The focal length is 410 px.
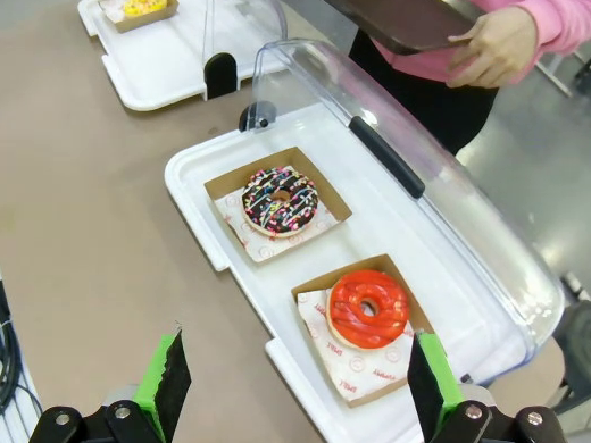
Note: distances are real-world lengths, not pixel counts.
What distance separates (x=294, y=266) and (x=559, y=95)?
301.6cm

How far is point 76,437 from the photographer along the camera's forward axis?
81 mm

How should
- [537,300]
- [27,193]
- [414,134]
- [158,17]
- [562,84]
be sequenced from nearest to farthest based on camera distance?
[537,300]
[414,134]
[27,193]
[158,17]
[562,84]

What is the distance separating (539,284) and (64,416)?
0.351 metres

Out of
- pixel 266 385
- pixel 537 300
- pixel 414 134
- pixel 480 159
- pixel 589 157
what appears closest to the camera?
pixel 537 300

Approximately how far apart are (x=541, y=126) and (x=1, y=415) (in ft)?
9.391

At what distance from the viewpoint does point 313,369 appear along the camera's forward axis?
41.7cm

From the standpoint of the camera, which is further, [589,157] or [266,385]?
[589,157]

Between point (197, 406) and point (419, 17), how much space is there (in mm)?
590

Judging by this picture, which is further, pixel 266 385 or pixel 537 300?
pixel 266 385

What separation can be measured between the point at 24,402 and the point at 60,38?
2.268ft

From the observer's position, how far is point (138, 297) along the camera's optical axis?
446 millimetres

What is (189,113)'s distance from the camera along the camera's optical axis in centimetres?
61.0

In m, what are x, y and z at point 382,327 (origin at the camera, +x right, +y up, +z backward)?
(0.094, -0.114, -0.426)

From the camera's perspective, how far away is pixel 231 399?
40.0cm

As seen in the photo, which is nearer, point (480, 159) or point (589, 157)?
point (480, 159)

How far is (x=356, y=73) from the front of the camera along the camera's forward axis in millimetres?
427

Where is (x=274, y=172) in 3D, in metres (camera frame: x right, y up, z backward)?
(-0.027, 0.063, -0.518)

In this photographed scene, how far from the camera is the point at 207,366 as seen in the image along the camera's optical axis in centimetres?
41.6

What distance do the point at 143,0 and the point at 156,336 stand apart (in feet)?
2.260

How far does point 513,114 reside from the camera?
2.272 m

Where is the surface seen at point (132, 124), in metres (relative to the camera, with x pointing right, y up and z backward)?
(-0.249, 0.150, -0.585)

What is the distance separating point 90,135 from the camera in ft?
1.851
